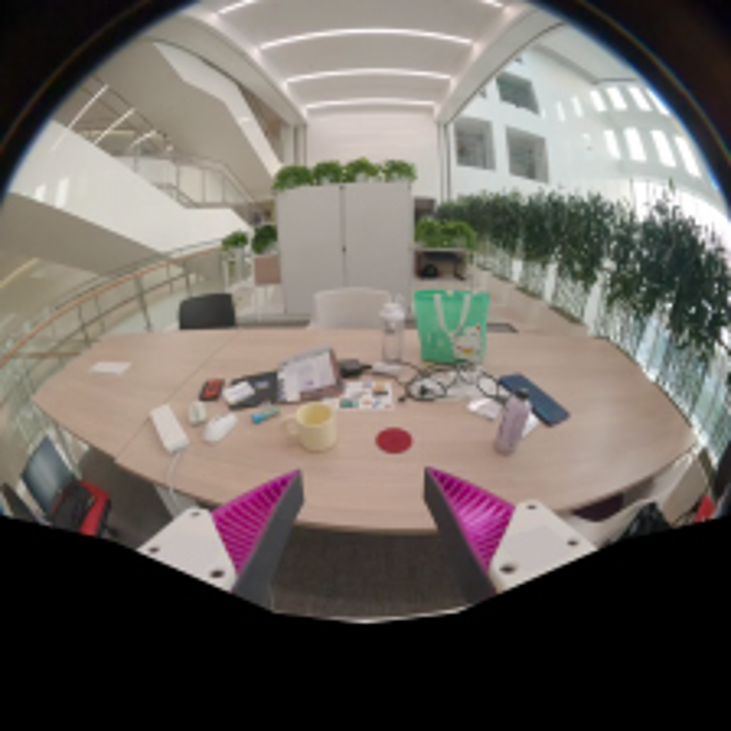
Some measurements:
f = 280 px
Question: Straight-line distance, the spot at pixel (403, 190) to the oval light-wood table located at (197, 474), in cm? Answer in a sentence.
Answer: The spot at pixel (403, 190) and the oval light-wood table located at (197, 474) are 318.2 cm apart.

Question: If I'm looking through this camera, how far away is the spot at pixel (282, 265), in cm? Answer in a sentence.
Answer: Seen from the camera, the spot at pixel (282, 265) lies at a depth of 313.6 cm.

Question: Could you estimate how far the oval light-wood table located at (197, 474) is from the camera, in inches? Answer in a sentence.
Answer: Relative to the camera, the oval light-wood table located at (197, 474) sits at a depth of 21.9 in.

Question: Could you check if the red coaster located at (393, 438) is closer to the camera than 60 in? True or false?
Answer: true

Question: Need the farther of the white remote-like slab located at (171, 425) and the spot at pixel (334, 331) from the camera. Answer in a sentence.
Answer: Looking at the white remote-like slab located at (171, 425) and the spot at pixel (334, 331), the one further back is the spot at pixel (334, 331).

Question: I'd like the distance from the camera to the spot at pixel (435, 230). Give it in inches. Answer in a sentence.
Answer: The camera sees the spot at pixel (435, 230) at a depth of 116.7 in.

